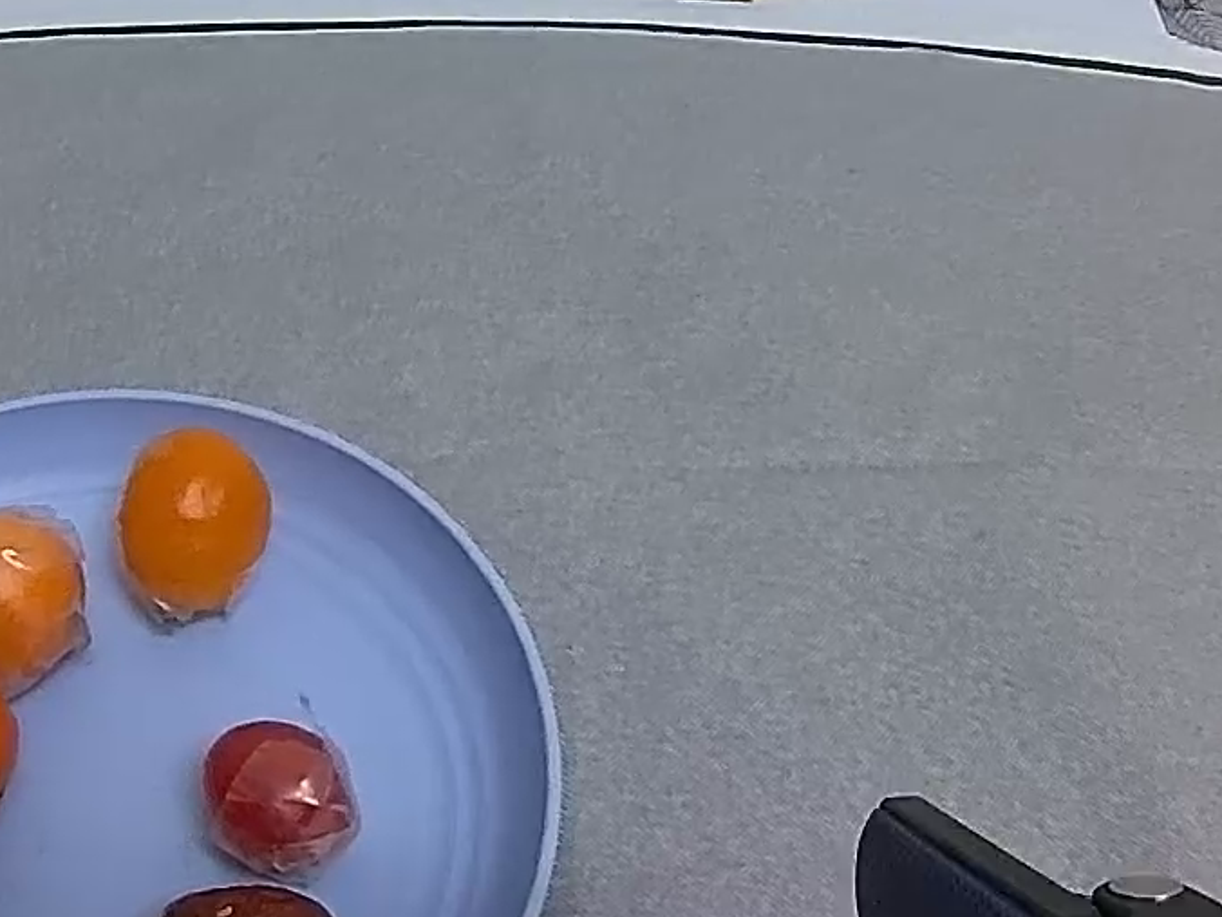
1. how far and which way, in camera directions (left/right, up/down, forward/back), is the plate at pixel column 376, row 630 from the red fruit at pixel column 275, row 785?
18 millimetres to the right, 25 millimetres up and 47 millimetres forward.
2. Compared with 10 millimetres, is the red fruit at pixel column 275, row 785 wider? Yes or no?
Yes.
